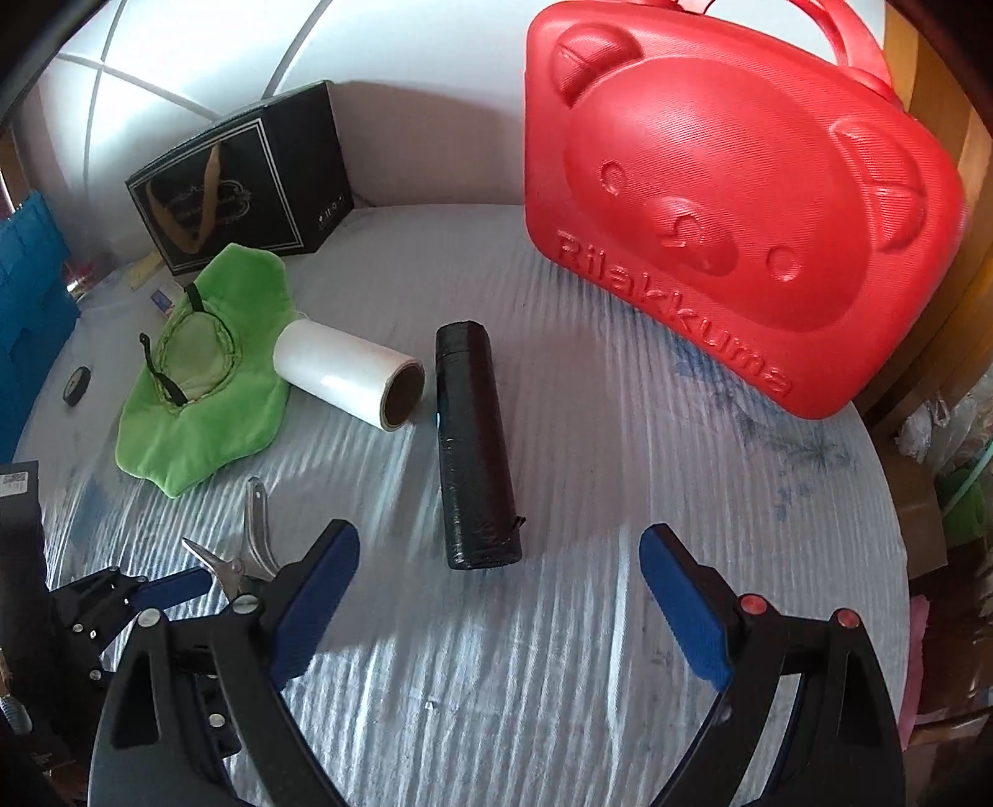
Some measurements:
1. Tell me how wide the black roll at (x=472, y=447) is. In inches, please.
1.4 in
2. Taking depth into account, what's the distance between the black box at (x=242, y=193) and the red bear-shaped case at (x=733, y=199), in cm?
42.0 cm
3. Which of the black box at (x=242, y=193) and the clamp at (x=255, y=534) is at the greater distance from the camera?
the black box
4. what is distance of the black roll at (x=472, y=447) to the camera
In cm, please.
19.4 cm
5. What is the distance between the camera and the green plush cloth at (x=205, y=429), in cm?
21.2 cm
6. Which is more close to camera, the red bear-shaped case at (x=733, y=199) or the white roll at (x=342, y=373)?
the red bear-shaped case
